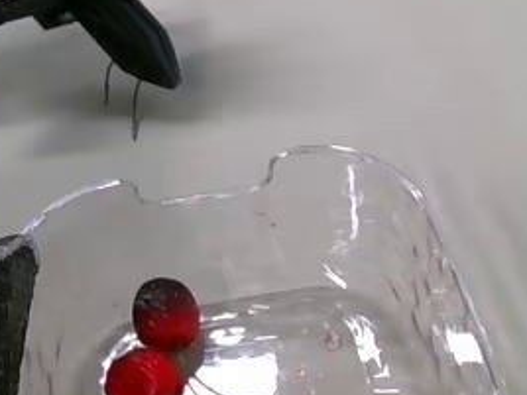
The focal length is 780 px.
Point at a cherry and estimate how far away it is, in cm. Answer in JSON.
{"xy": [168, 313], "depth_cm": 31.7}
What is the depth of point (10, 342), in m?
0.09
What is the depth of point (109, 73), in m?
0.45
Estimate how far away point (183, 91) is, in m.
0.43
